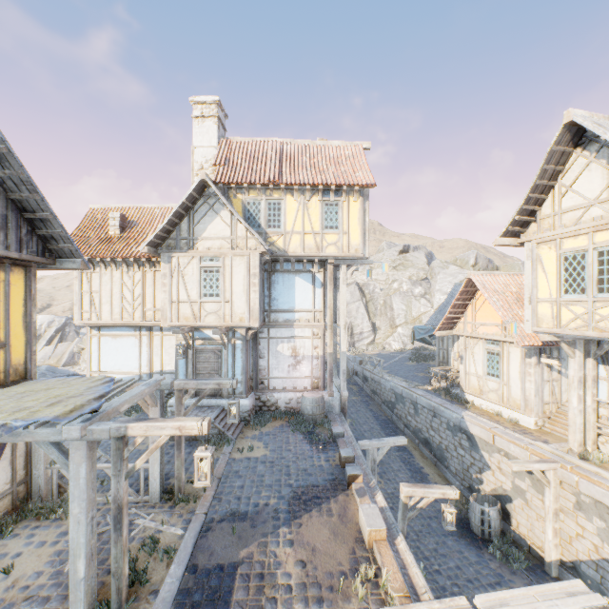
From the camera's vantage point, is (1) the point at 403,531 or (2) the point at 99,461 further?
(2) the point at 99,461

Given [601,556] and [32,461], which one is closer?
[32,461]

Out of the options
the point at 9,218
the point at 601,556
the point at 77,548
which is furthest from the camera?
the point at 601,556

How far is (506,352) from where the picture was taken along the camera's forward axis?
13180 mm

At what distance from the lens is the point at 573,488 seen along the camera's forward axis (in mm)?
8836

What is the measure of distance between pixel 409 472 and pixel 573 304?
32.6 ft

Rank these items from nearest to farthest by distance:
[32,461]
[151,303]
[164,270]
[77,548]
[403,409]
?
[77,548] → [32,461] → [164,270] → [151,303] → [403,409]

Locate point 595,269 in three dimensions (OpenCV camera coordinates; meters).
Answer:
(7.94, -0.95, 8.31)

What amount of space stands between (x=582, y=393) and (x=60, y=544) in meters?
14.5

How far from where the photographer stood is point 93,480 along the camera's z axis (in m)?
4.94

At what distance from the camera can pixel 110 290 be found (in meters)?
13.8

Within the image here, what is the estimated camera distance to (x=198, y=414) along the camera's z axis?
11.5 m

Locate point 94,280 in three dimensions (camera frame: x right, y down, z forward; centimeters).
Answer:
(-954, -110, 1385)

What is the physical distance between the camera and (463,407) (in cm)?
1442

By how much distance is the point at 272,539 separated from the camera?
635 cm

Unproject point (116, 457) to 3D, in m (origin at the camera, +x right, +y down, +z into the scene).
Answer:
(-2.98, 2.42, 4.83)

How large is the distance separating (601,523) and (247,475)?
31.6ft

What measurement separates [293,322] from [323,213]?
491 centimetres

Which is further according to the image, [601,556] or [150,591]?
[601,556]

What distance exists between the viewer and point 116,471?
4828 millimetres

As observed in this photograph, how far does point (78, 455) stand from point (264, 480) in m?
5.10

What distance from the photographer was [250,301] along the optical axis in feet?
40.8

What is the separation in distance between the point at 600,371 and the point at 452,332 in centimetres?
645
